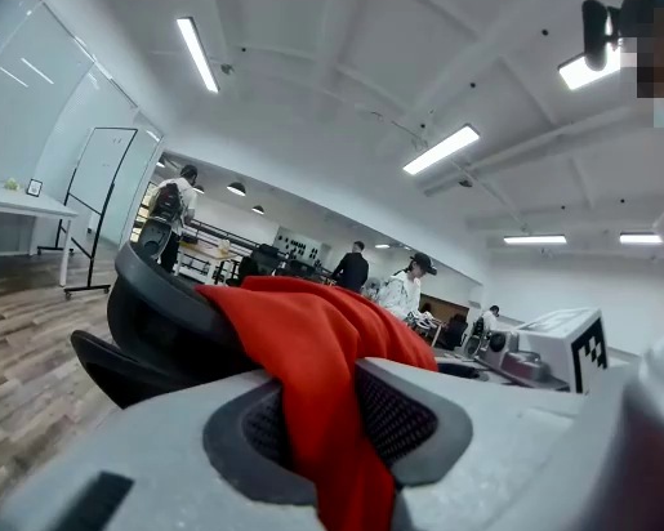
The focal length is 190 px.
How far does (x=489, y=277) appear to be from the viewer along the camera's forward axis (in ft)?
15.802

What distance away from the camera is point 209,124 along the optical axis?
10.323ft

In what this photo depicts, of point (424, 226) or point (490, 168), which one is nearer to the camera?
point (490, 168)

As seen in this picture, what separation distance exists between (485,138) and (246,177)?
4.272 metres

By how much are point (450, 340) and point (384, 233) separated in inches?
148.96

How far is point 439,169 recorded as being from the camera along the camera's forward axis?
3.479 metres

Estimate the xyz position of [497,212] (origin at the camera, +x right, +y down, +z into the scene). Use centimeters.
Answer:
(383.2, -125.1, 364.0)

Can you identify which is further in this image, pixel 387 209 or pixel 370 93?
pixel 387 209

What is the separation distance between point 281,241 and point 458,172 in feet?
18.837

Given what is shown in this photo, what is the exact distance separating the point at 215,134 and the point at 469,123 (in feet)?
15.008

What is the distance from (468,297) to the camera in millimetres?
5159

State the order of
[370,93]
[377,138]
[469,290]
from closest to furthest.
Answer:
[370,93] → [377,138] → [469,290]

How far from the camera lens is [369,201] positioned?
3.981 m

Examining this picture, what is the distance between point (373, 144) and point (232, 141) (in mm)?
2881

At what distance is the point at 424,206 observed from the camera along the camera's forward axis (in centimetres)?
426.2

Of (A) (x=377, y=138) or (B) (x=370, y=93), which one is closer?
(B) (x=370, y=93)

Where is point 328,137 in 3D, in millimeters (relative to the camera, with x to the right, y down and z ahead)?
(-86, -2706, 3669)

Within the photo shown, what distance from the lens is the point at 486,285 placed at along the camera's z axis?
484.2cm

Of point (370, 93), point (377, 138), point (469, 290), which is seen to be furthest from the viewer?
point (469, 290)

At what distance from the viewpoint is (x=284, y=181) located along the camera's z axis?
3587 mm

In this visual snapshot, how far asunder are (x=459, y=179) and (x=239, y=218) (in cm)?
708.9

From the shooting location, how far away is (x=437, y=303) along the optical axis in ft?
20.186

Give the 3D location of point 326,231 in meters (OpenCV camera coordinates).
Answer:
(-0.179, -1.179, 6.623)
